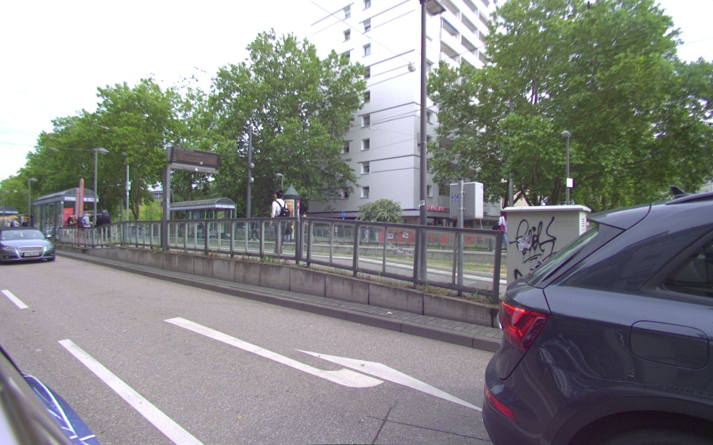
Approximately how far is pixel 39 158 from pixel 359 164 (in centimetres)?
6470

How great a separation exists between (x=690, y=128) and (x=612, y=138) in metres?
5.53

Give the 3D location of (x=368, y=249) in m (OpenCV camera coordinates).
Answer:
(0.82, 1.26, 17.35)

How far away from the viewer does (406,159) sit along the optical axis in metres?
39.9

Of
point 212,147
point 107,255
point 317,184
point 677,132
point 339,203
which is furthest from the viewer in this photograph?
point 339,203

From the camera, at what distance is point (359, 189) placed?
4427cm

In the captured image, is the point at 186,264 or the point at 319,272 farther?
the point at 186,264

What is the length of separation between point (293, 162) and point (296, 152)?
261 inches

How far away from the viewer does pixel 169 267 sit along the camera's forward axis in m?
10.8

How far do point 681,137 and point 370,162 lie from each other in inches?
1065

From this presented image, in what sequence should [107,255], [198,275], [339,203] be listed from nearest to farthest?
1. [198,275]
2. [107,255]
3. [339,203]

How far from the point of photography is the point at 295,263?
762 cm

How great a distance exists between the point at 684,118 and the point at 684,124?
0.40 meters

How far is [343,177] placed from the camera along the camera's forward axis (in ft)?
142

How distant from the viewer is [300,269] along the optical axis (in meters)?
6.95

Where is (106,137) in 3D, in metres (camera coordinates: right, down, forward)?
(-33.03, -11.11, 50.12)

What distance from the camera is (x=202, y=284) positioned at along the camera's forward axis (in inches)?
335

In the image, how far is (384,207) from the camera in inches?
1329

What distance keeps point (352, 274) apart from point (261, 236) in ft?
8.74

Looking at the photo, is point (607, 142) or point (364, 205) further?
point (364, 205)

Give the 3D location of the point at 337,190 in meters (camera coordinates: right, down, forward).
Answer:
(-1.75, -3.71, 46.50)

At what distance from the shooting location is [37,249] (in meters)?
15.1

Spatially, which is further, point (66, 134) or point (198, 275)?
point (66, 134)
